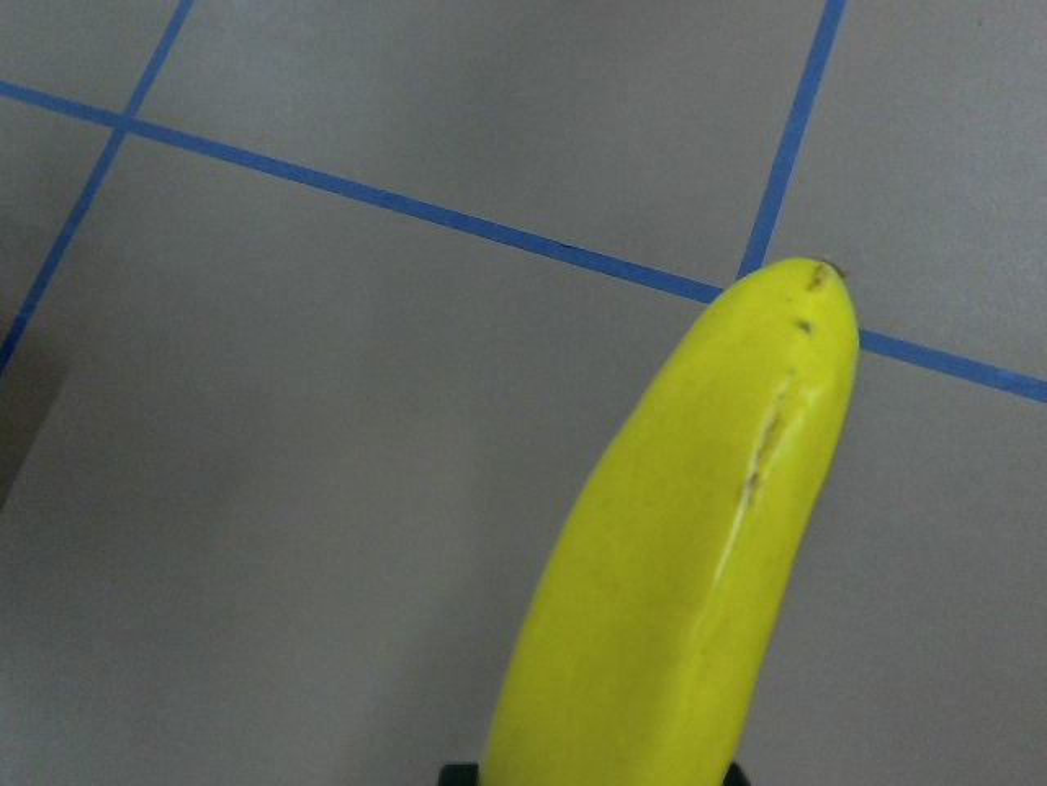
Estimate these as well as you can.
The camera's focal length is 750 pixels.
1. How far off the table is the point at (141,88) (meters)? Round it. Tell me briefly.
The point at (141,88) is 0.00 m above the table.
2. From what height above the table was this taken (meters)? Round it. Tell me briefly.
The lens's height over the table is 0.38 m.
